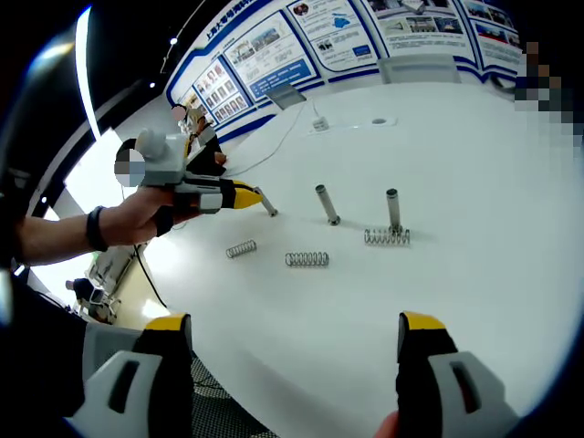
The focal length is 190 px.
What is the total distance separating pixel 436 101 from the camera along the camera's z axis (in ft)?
1.221

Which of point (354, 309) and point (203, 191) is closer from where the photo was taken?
point (354, 309)

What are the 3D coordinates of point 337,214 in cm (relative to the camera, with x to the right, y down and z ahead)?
(5.6, -1.5, 25.5)

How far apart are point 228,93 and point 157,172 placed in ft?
10.698

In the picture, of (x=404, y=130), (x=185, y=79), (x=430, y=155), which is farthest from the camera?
(x=185, y=79)

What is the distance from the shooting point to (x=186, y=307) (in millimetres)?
259

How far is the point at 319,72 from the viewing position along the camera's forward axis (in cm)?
168.2

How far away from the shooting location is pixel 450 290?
125 millimetres

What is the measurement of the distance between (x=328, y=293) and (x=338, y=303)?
0.64 inches

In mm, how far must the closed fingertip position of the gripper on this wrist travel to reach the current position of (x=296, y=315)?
65

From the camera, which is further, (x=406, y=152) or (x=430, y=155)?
(x=406, y=152)

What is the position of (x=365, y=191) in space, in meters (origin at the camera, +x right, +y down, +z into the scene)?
(0.100, -0.050, 0.260)

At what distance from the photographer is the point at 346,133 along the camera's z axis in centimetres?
42.2

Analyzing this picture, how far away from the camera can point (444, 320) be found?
0.111 metres

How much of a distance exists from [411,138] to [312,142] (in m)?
0.251

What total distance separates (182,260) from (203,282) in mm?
132

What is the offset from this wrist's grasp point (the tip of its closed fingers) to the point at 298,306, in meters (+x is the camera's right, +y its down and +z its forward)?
(-0.001, 0.022, 0.064)

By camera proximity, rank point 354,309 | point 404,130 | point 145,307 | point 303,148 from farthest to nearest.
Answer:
1. point 145,307
2. point 303,148
3. point 404,130
4. point 354,309

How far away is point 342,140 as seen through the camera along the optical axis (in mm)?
401

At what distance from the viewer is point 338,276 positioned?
193mm

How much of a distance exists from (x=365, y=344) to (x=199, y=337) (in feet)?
0.700

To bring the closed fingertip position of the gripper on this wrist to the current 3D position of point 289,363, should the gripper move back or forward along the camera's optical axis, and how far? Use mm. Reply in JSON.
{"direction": "forward", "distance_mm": 23}

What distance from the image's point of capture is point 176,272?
0.346 meters

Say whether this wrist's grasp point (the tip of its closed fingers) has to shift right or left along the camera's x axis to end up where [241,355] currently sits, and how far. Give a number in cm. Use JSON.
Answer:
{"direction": "left", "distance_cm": 6.4}

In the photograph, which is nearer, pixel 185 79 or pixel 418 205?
pixel 418 205

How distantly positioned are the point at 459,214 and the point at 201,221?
1.704 ft

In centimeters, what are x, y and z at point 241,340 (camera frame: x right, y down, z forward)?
(-6.2, 13.1, 18.5)
